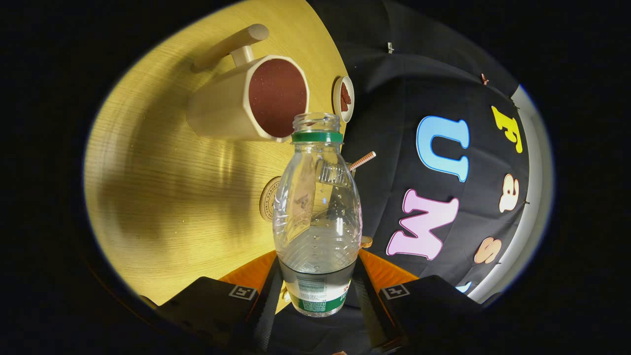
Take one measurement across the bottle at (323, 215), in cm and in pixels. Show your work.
Real size ≈ 5.8 cm
Opposite edges: (272, 215), (361, 215)
Apparent size = 361 - 272 = 89 px
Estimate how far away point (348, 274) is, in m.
0.103
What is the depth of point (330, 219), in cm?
9.3
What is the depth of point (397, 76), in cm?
58.5
